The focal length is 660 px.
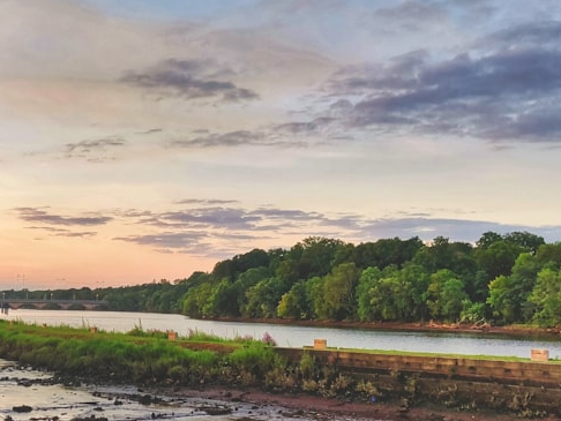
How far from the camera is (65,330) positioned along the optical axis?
44.1 metres

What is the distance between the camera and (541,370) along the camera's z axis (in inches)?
913

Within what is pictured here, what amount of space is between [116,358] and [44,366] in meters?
6.55

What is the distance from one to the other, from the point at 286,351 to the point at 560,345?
143 feet

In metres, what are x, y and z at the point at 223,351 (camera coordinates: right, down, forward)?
(-2.83, 6.81, 31.75)

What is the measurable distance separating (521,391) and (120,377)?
18006mm

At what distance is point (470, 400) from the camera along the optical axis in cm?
2363

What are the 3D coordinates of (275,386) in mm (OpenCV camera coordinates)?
(-305, 7453, 28004)

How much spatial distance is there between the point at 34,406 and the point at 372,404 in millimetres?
12320

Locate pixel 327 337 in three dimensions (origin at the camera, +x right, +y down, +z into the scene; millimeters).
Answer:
(4650, 13601, 72063)

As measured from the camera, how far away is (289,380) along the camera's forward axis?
91.4ft

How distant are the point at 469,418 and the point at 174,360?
562 inches

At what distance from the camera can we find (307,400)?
26115 millimetres

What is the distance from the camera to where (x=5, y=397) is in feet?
81.0

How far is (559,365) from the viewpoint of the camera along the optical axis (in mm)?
23157

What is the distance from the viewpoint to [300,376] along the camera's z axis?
91.8 ft

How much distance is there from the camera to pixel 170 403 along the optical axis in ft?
84.4
